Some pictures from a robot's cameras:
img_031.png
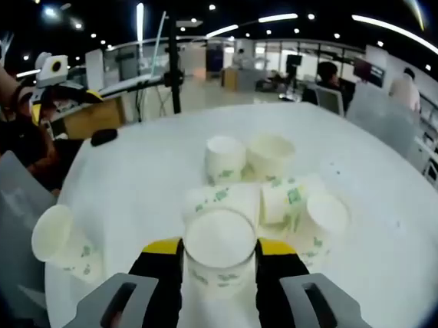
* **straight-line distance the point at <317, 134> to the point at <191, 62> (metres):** 6.0
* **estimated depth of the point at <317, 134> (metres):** 0.5
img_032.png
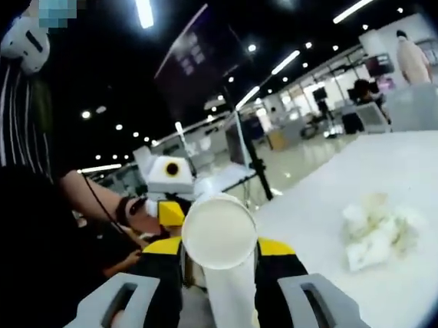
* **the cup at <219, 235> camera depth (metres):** 0.1
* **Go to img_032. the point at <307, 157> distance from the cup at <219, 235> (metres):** 4.0
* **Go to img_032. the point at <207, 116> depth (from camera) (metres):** 6.0
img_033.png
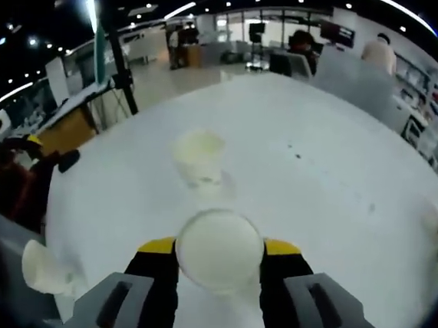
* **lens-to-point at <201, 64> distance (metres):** 4.3
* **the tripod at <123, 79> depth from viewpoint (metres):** 0.5
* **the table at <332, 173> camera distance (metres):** 0.3
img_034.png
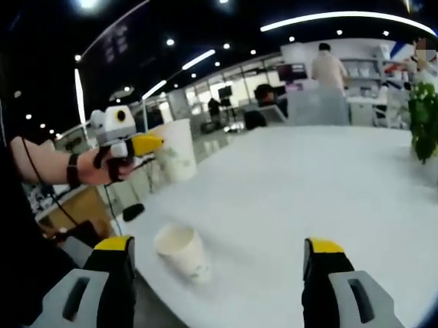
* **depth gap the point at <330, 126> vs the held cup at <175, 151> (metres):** 0.7
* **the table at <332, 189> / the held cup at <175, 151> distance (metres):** 0.4
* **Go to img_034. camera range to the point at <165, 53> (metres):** 3.4
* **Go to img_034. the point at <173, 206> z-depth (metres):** 0.5
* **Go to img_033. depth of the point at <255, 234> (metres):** 0.1
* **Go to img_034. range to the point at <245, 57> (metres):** 4.9
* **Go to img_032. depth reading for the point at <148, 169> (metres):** 0.3
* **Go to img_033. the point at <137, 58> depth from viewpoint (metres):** 4.0
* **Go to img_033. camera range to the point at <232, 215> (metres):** 0.1
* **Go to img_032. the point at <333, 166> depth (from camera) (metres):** 0.6
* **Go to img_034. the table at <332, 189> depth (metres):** 0.4
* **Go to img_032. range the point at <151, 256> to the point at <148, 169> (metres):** 0.2
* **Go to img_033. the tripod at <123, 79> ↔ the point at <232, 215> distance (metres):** 0.7
